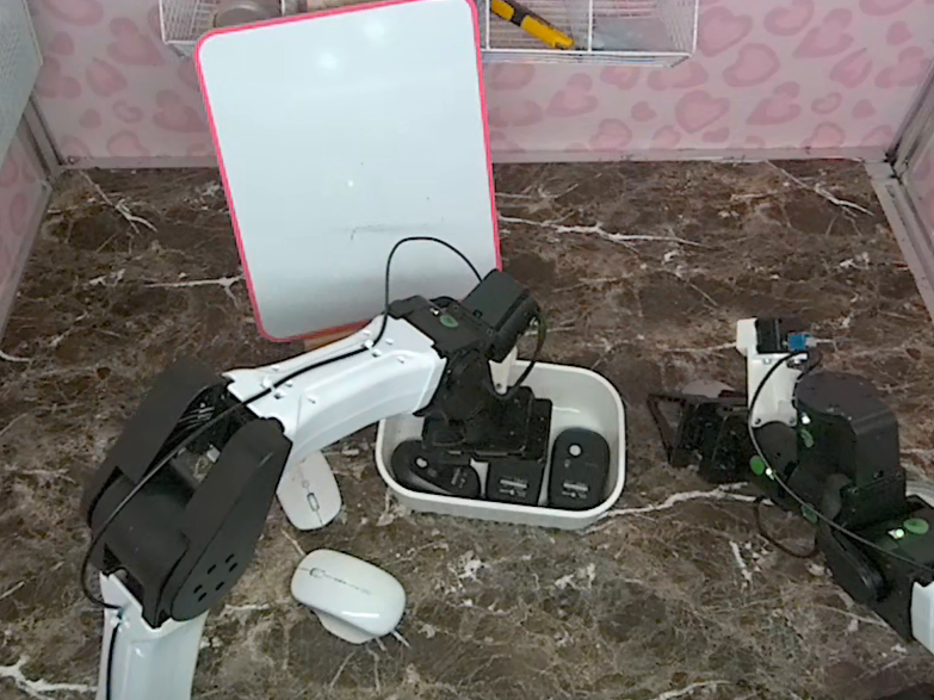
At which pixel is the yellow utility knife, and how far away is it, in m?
(536, 26), 1.001 m
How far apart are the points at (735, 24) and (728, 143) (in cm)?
20.7
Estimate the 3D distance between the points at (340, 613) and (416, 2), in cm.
58.9
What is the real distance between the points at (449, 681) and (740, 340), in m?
0.40
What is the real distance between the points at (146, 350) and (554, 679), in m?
0.57
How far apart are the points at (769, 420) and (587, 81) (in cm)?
56.8
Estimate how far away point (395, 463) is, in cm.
91.4
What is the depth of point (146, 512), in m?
0.52
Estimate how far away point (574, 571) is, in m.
0.88
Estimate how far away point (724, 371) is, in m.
1.02
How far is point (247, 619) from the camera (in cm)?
84.9
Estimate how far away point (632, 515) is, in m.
0.91
